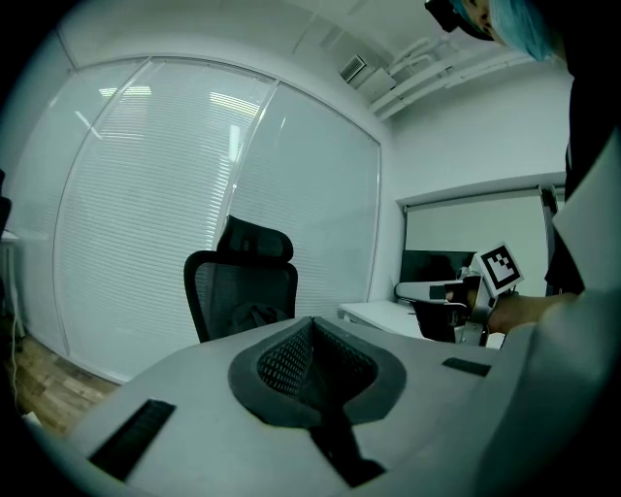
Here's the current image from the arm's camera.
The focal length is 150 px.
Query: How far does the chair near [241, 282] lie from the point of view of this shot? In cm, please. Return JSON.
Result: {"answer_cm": 54.5}
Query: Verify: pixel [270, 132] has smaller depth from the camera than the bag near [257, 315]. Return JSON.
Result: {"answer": false}
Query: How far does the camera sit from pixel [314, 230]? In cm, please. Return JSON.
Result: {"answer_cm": 98.3}
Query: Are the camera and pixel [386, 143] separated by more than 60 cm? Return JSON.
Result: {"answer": true}
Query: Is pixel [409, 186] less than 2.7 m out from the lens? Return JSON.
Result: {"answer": true}
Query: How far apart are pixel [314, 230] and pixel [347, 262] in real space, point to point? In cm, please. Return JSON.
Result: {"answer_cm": 38.1}
